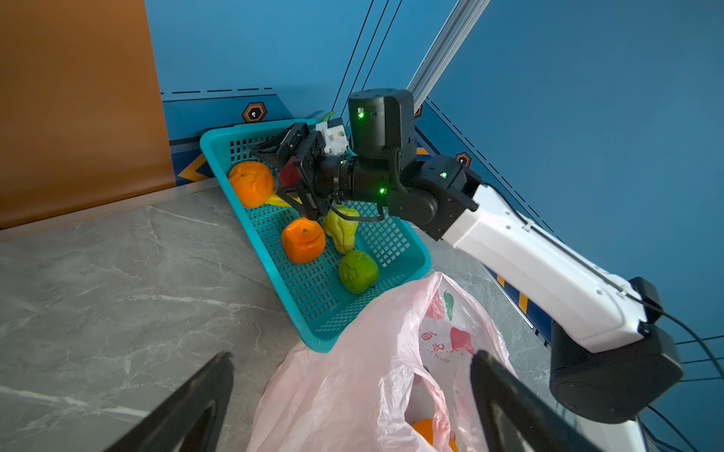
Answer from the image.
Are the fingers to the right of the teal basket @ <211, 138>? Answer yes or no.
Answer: yes
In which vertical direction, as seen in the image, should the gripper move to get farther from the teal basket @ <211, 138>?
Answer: down
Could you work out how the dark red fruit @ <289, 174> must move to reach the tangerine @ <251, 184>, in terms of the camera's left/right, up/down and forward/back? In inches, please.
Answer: left: 3.3in, then down: 0.0in, then forward: 3.3in
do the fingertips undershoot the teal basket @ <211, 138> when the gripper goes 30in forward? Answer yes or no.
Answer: no
